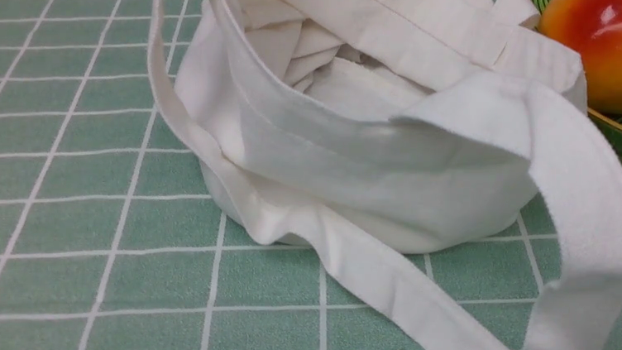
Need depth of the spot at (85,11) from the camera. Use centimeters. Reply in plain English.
About 54.3 cm.

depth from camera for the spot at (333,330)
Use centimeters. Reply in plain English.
Looks like 30.2 cm.

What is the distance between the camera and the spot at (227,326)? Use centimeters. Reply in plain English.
It's roughly 30.7 cm from the lens.

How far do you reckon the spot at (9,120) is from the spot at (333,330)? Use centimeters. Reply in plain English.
Just about 24.1 cm.

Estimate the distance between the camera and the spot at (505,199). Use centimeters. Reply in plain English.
Depth: 28.9 cm.

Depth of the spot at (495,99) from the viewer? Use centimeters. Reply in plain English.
21.7 cm or so.

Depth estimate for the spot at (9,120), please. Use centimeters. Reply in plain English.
The spot at (9,120) sits about 43.6 cm away.

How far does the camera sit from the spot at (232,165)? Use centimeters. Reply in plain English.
Maybe 33.0 cm.

